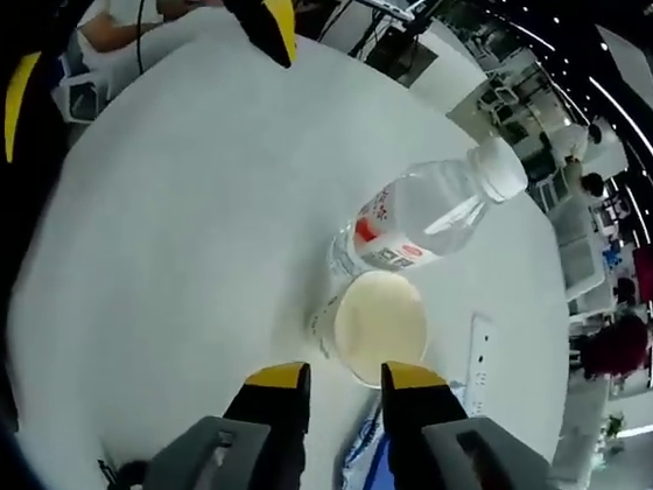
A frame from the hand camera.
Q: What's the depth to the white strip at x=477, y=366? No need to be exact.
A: Looks like 11 inches.
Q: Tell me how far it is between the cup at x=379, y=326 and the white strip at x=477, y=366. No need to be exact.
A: ~10 inches
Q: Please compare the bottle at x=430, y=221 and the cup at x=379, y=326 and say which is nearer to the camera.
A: That would be the bottle.
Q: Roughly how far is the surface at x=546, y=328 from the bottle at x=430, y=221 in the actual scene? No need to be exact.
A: Estimated: 23 inches.
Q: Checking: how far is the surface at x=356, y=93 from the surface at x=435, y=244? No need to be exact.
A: Looks like 14 inches.
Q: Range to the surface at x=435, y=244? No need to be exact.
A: 5 inches.
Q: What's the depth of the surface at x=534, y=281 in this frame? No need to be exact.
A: 17 inches or so.
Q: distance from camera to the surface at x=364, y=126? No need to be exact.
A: The camera is 13 inches from the surface at x=364, y=126.
